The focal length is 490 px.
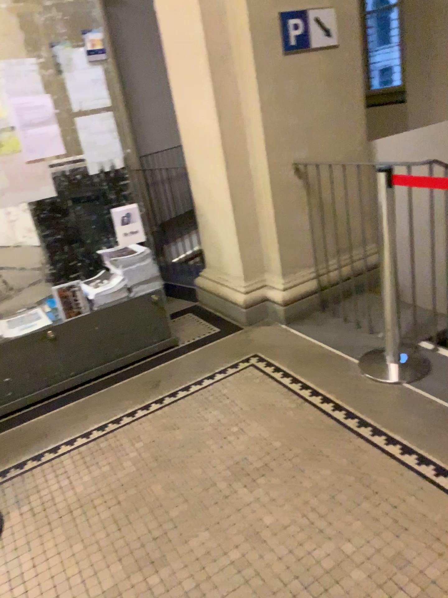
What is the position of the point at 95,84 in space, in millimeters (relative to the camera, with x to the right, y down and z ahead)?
(-677, -1107, 2613)

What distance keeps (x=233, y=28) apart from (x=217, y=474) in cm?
235

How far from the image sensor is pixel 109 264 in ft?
9.77

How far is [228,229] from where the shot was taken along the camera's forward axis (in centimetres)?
322

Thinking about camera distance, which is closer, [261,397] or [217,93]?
[261,397]

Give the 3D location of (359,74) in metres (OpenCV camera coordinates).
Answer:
(0.90, -1.43, 3.23)

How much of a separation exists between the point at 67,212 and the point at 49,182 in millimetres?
186

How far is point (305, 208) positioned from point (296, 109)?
0.61m

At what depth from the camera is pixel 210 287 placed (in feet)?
11.9

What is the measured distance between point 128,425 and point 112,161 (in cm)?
145

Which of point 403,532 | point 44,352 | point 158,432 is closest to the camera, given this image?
point 403,532

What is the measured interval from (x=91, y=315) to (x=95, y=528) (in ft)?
4.40

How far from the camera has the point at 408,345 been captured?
8.74 feet

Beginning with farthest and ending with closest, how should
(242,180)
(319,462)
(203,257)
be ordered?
(203,257)
(242,180)
(319,462)

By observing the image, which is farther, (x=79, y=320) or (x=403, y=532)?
(x=79, y=320)

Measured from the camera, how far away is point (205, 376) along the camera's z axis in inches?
110

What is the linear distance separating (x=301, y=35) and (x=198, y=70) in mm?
642

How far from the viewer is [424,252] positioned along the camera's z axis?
393 centimetres

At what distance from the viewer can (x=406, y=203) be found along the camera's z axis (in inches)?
154

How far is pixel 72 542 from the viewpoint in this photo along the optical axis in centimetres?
182

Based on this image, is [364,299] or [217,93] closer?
[217,93]

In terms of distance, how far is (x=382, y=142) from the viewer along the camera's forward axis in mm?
3791

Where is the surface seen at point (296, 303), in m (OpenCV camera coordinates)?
(0.49, 0.08, 3.31)
